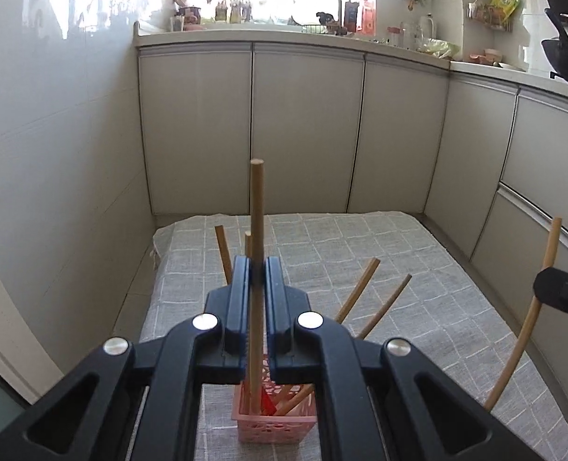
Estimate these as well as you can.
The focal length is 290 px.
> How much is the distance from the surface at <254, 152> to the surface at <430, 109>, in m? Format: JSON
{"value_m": 0.730}
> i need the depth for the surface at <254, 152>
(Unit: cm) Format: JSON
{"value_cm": 92.3}
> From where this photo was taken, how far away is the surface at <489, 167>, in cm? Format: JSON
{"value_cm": 80.9}
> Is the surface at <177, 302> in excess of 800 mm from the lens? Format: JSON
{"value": false}
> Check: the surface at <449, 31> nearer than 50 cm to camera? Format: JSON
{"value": false}
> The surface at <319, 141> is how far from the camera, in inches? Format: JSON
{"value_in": 37.5}
